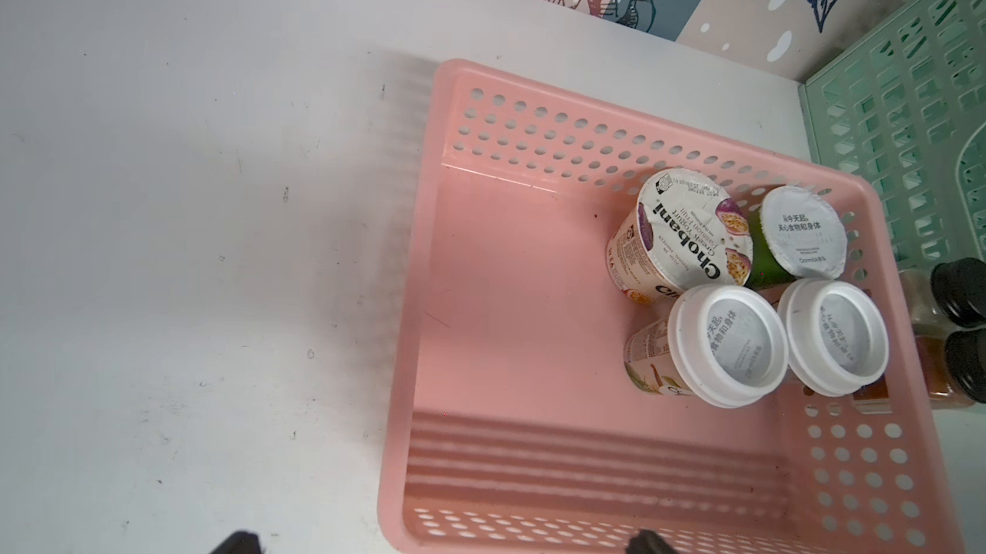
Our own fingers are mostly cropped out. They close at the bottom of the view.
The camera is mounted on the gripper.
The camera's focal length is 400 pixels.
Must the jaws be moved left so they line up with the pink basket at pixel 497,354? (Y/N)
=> N
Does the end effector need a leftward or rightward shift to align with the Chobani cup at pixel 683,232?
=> Easy: right.
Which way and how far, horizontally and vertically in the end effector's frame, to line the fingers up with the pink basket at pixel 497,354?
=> Move 3.7 centimetres right and 6.0 centimetres down.
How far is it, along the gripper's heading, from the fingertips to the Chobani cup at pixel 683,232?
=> 21.3 centimetres.
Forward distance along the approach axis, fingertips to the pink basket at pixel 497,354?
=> Still 18.1 centimetres.
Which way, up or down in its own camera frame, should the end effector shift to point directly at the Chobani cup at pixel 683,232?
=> Needs to go up.
